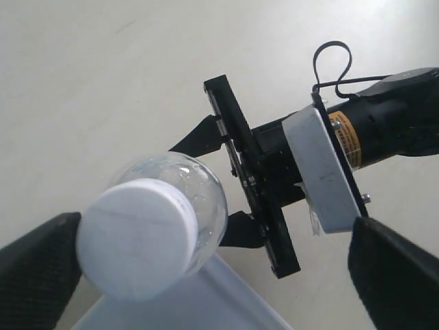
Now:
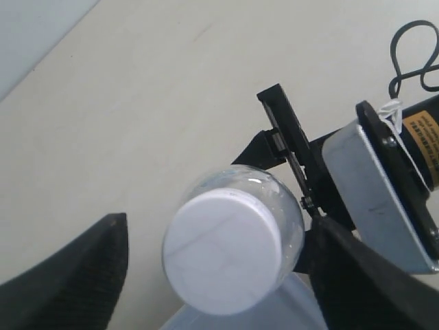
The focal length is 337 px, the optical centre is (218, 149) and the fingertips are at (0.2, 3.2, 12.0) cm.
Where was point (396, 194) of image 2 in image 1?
[341, 165]
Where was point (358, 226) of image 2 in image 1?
[310, 193]
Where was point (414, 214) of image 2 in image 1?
[352, 181]
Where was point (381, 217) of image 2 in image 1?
[329, 183]
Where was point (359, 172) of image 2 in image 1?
[315, 146]
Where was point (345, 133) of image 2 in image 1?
[304, 115]
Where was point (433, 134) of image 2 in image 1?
[346, 128]
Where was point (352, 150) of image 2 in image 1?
[310, 128]
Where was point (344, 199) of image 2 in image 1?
[301, 170]
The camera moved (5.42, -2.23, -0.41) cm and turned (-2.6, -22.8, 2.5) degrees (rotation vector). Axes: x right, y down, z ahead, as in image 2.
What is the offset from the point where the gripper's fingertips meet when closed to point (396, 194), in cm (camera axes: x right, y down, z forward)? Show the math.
Match in image 1: (341, 165)
Lens distortion: small
Corrected for the turn = (341, 165) rotated by (2.6, 22.8, -2.5) degrees = (531, 141)
Shift in x = 531 - 396 = 135 px
Pixels from centre = 531 - 218 = 313 px
Depth = (focal length * move right - pixels from centre * move ahead) / shift = (337 * 5.42 - 313 * (-0.41)) / 135 = (1826.54 - (-128.33)) / 135 = 1954.87 / 135 = 14.5 cm
Right of the camera = (x - centre x) * depth / focal length = (396 - 218) * 14.5 / 337 = 7.7 cm
Down from the camera = (y - centre y) * depth / focal length = (194 - 149) * 14.5 / 337 = 1.9 cm
Offset = (right, down, depth) - fingertips = (7.7, 1.9, 14.5) - (0.2, 3.2, 12.0) = (7.5, -1.3, 2.5) cm
Between the fingers? no
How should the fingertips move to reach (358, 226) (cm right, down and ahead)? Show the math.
Match in image 1: (310, 193)
Lens distortion: small
Corrected for the turn = (310, 193) rotated by (2.6, 22.8, -2.5) degrees = (483, 177)
Shift in x = 483 - 358 = 125 px
Pixels from centre = 483 - 218 = 265 px
Depth = (focal length * move right - pixels from centre * move ahead) / shift = (337 * 5.42 - 265 * (-0.41)) / 125 = (1826.54 - (-108.65)) / 125 = 1935.19 / 125 = 15.5 cm
Right of the camera = (x - centre x) * depth / focal length = (358 - 218) * 15.5 / 337 = 6.4 cm
Down from the camera = (y - centre y) * depth / focal length = (226 - 149) * 15.5 / 337 = 3.5 cm
Offset = (right, down, depth) - fingertips = (6.4, 3.5, 15.5) - (0.2, 3.2, 12.0) = (6.2, 0.3, 3.5) cm
Between the fingers? no
